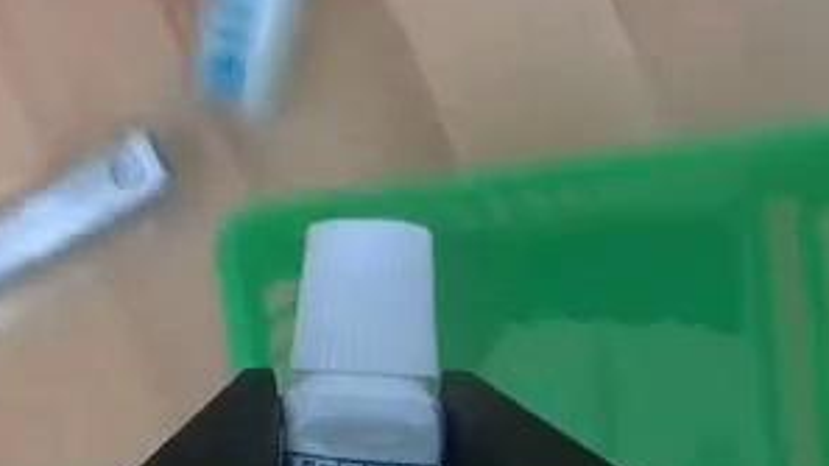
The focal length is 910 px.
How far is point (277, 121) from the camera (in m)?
0.21
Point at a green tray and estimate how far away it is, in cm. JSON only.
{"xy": [688, 283], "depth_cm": 19.4}
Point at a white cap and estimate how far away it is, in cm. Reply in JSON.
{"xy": [364, 330], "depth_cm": 9.3}
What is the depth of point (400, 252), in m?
0.10
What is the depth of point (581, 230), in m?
0.20
